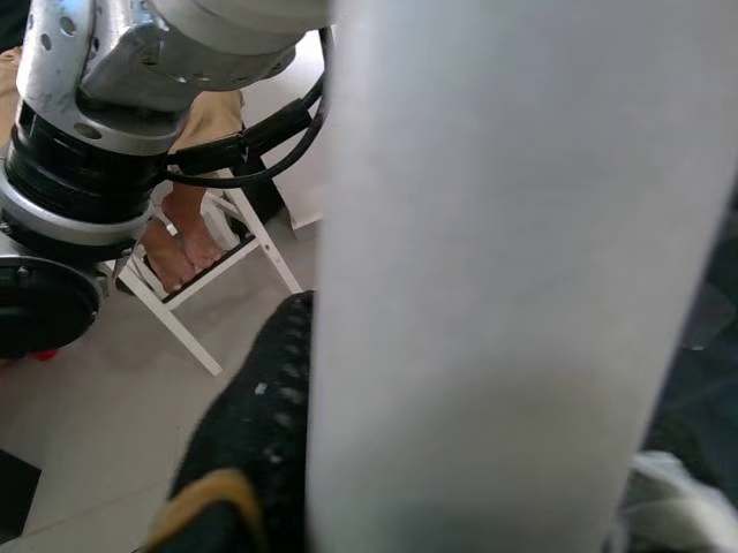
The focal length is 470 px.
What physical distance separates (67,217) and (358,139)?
0.200 metres

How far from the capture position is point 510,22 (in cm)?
6.3

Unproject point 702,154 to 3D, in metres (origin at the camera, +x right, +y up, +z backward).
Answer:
(0.045, 0.016, -0.064)

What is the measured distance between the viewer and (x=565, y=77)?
0.063m

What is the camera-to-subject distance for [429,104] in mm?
66

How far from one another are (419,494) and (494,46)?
64 mm

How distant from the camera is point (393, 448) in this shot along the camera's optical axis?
65 millimetres

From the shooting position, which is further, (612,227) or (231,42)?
(231,42)

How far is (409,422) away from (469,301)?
1.9 centimetres

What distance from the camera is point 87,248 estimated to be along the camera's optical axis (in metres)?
0.225

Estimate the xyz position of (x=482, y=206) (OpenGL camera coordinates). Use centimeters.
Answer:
(1.6, 0.9, -6.7)

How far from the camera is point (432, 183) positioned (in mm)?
65

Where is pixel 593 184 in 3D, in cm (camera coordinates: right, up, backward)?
(3.0, 1.2, -6.4)

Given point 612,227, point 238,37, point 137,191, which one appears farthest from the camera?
point 137,191

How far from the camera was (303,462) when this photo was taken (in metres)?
0.064

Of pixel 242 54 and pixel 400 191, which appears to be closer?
pixel 400 191

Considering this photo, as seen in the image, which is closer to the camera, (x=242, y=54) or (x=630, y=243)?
(x=630, y=243)

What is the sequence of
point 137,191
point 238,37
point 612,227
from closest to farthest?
point 612,227, point 238,37, point 137,191

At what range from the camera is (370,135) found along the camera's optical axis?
6.4 centimetres

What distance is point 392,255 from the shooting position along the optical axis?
0.064m

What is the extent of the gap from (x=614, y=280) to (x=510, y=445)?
2.7 centimetres

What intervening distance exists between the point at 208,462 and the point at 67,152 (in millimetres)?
183
